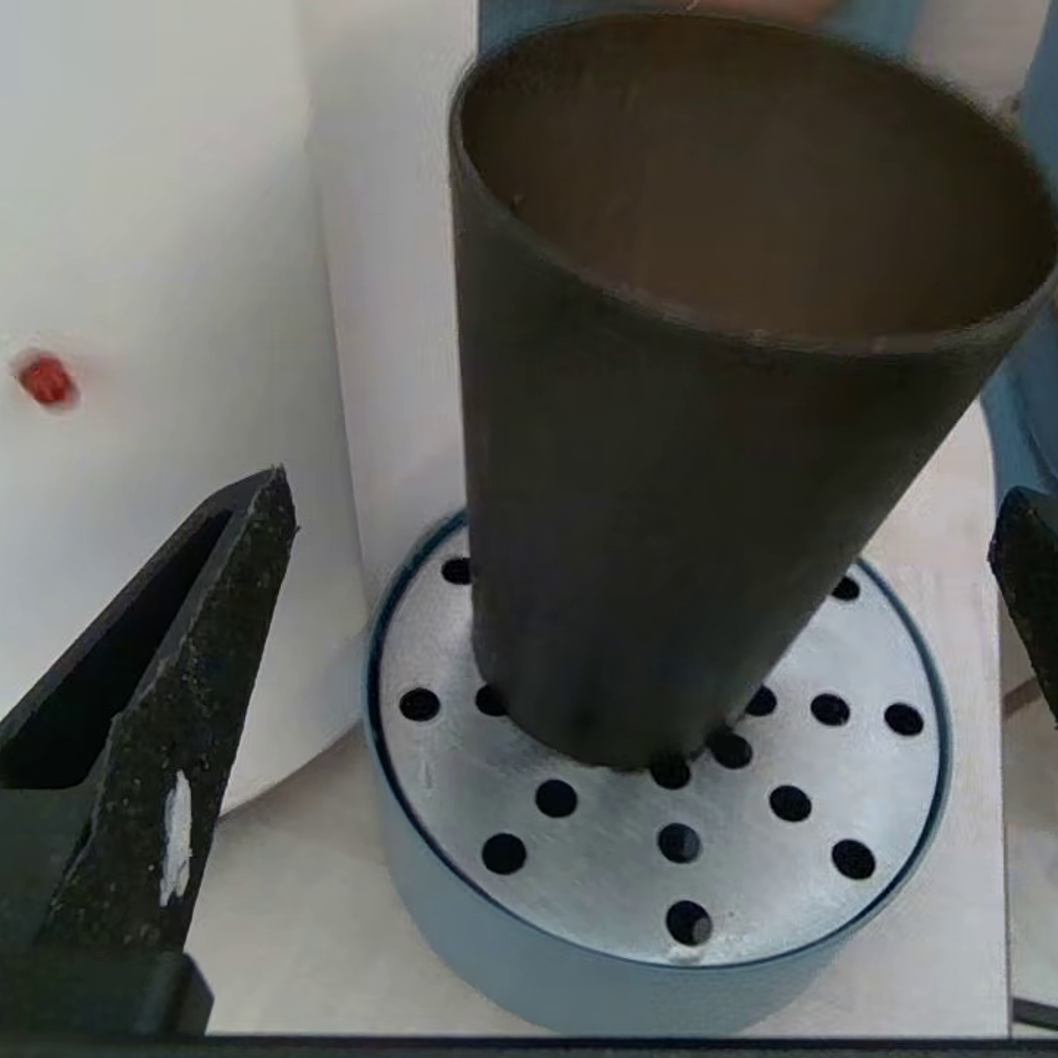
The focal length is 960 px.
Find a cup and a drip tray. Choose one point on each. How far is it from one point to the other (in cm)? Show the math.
Cup: at (704, 384), depth ≈ 10.3 cm
Drip tray: at (645, 942), depth ≈ 16.5 cm
Offset across the image ≈ 8.6 cm
Depth offset = 16.5 − 10.3 = 6.2 cm
Total distance = √(offset across the image² + depth offset²) = √(8.6² + 6.2²) = 10.6 cm
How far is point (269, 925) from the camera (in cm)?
20.6
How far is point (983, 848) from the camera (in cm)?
22.4
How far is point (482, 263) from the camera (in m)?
0.110
